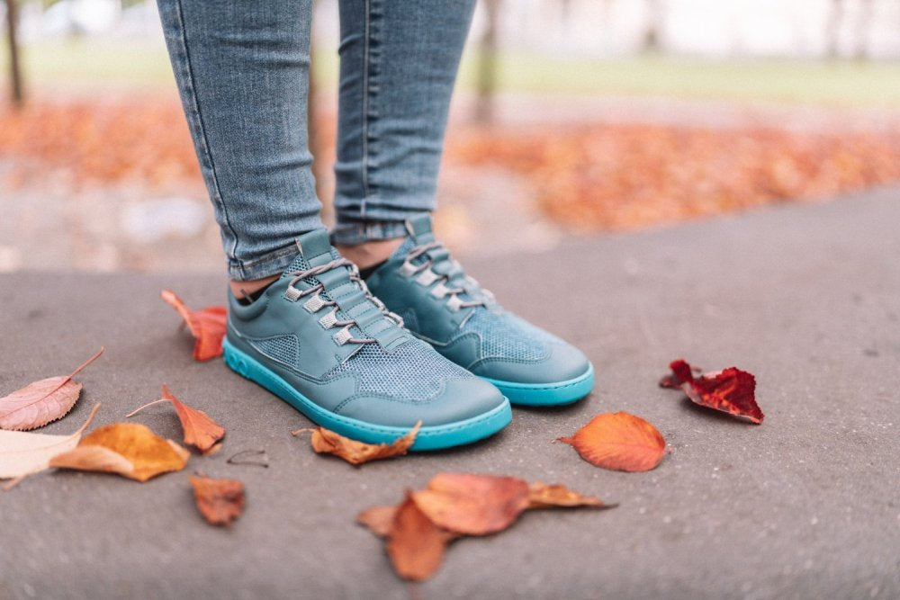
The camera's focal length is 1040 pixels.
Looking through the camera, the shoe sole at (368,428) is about 76 centimeters away.
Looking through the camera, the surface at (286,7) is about 76 centimeters away.
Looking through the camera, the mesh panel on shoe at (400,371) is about 79 centimeters away.
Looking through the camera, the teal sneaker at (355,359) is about 80 centimeters away.
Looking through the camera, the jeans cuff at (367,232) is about 91 centimeters away.
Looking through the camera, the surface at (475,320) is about 88 centimeters away.
